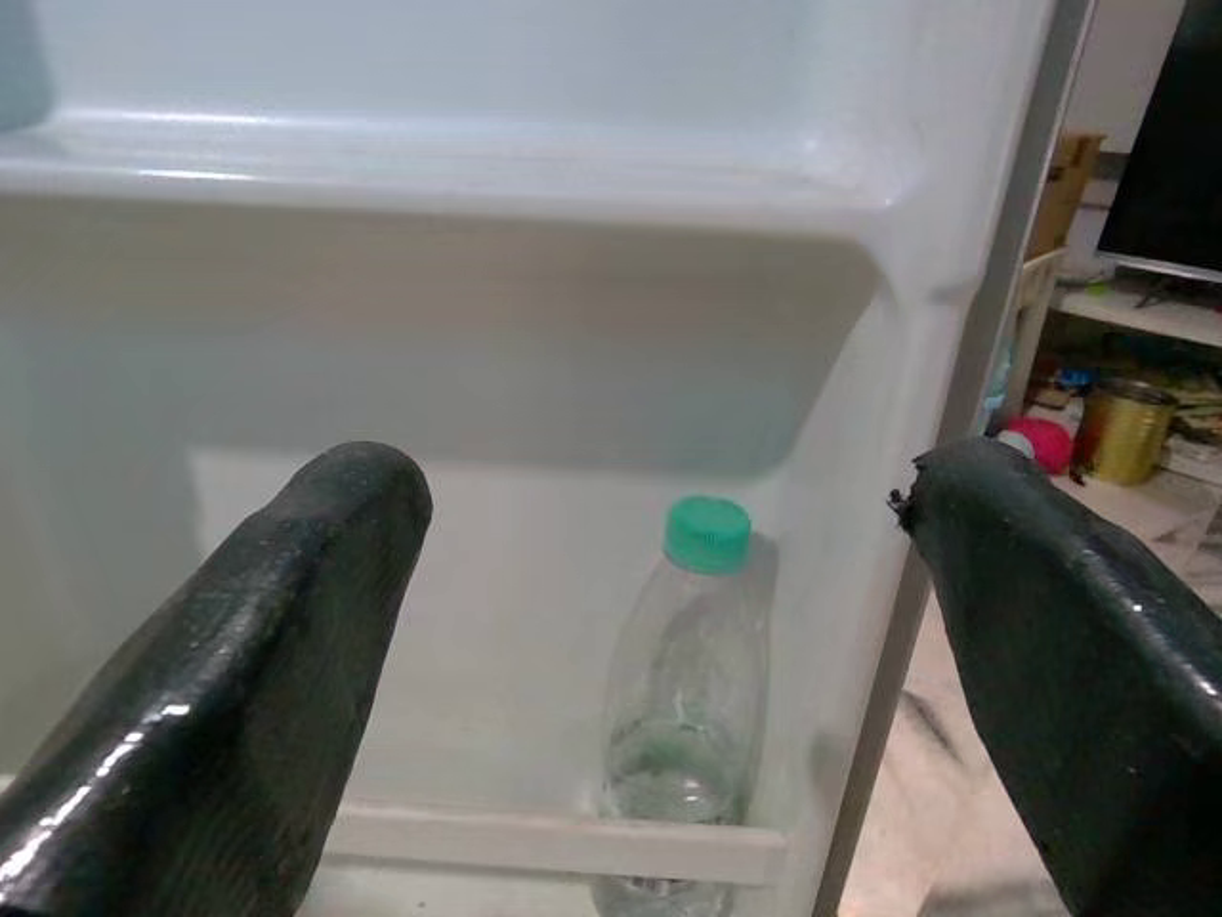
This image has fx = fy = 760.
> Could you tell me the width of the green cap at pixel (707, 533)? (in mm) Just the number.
29
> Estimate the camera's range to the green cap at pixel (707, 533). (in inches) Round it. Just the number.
10
